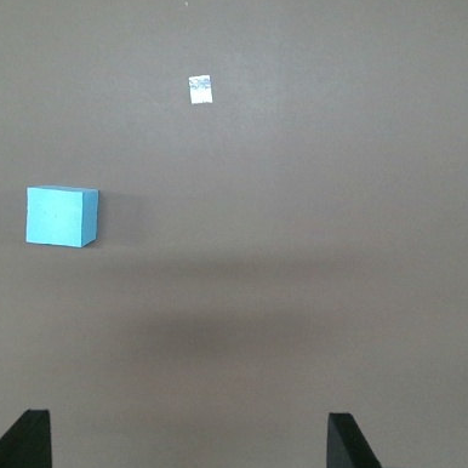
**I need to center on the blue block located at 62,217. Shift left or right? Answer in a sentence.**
Aligning the TCP with the blue block located at 62,217 requires a shift to the left.

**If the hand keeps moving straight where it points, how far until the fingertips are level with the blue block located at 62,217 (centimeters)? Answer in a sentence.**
Measured along the approach axis, the fingertips are short of the blue block located at 62,217 by 35 centimeters.

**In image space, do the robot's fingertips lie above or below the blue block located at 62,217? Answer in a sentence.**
In the photo, the robot's fingertips are below the blue block located at 62,217.

